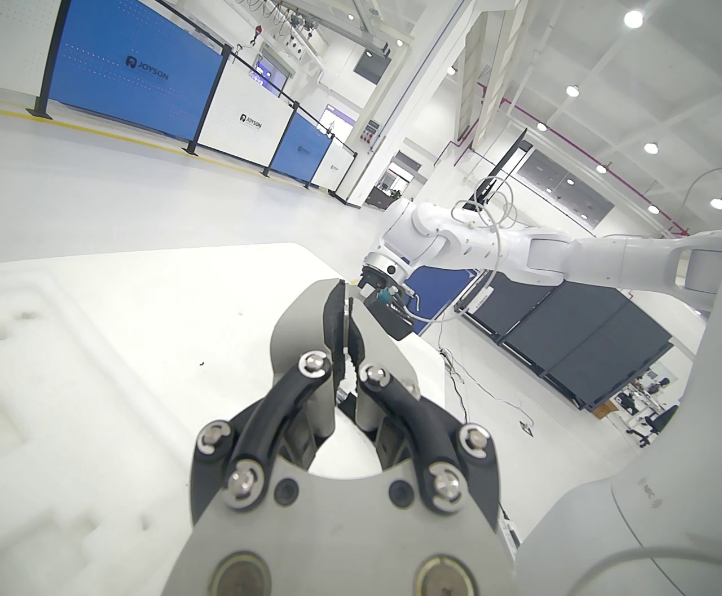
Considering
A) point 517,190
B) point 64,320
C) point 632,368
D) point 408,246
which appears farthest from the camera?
point 517,190

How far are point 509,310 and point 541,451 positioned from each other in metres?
2.23

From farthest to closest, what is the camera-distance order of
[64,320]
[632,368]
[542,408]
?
[632,368], [542,408], [64,320]

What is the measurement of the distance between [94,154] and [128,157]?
29.2 cm

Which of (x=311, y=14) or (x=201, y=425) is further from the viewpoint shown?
(x=311, y=14)

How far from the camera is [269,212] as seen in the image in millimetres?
2997

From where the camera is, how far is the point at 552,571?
28.0 centimetres

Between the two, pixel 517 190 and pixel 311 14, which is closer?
pixel 311 14

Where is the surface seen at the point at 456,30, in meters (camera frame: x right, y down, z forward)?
(2.114, -5.164, 4.741)

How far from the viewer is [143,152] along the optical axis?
7.608ft

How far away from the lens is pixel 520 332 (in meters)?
4.12

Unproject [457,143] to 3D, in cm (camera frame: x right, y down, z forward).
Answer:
(302.4, -428.7, 711.8)

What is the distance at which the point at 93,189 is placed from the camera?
1489mm

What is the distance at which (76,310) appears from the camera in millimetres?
284

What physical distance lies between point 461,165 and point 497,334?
5.13 m

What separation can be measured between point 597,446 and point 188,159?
6.06 m

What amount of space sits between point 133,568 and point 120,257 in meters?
0.38

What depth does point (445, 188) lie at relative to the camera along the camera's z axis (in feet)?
23.90

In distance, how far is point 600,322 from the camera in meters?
3.76

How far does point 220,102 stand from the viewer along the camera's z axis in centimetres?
297.8

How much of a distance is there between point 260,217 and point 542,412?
3946 millimetres

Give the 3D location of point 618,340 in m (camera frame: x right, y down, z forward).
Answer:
(4.056, 0.565, 3.757)

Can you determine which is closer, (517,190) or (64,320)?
(64,320)
